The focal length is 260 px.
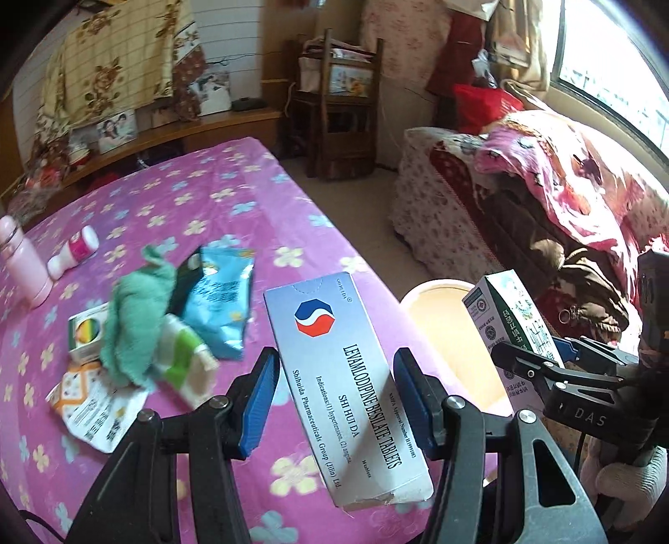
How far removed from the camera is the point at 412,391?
8.7cm

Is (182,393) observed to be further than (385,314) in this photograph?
No

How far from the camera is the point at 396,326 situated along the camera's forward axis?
267 millimetres

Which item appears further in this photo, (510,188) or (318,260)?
(510,188)

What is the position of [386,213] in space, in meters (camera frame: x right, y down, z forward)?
(0.267, -0.370, 1.234)

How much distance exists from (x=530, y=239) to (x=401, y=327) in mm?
496

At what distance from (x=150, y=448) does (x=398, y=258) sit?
1.032m

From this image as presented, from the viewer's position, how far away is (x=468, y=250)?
28.02 inches

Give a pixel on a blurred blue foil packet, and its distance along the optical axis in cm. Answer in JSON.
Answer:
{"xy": [222, 301], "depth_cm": 23.3}

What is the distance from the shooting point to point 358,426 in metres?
0.096

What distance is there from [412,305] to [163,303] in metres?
0.361

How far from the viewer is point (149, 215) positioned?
0.371 metres

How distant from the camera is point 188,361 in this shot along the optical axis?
0.601 feet

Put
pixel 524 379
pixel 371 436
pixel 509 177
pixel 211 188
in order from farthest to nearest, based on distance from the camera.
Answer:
pixel 509 177 > pixel 211 188 > pixel 524 379 > pixel 371 436

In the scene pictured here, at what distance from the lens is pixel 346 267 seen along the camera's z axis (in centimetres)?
31.8

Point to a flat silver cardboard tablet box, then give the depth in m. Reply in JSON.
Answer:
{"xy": [341, 385], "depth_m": 0.104}

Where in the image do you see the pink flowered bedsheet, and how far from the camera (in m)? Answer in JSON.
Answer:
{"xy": [259, 201], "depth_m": 0.407}

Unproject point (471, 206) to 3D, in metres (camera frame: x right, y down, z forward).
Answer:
(0.397, -0.233, 0.639)

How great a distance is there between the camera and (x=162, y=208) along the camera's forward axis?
387 mm

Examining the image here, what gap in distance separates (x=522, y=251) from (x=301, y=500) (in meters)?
0.655
